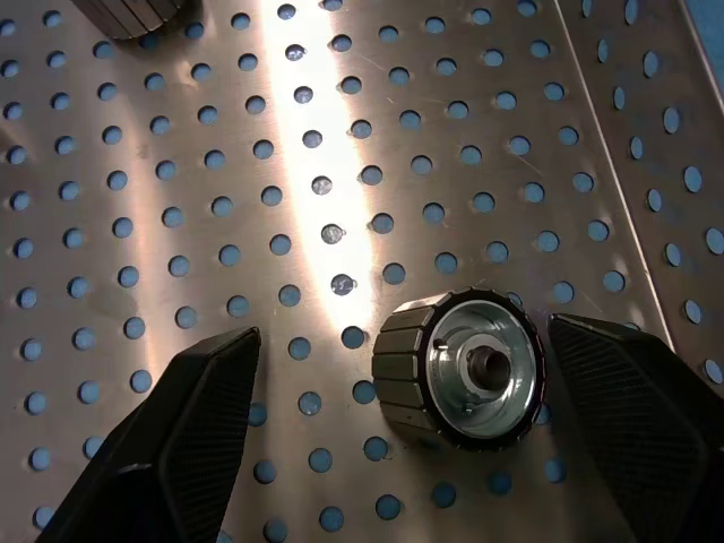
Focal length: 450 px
Can you tell how far the roller at 457,368 is from the camera? Measure in millimeters. 88 millimeters
Camera-to-spot at pixel 162,386 range? Measure in millimeters. 72 millimeters
Need depth of the spot at pixel 191,209 from the camera. Measure in millimeters. 122 millimeters
How far does the camera sit from the spot at pixel 267,126? Measure in millimeters. 127 millimeters
I'd like the distance from the camera to the spot at pixel 66,384. Measure in millimeters. 114 millimeters
How far from the roller at 457,368 is the spot at pixel 267,126? Measure in millimeters. 86 millimeters
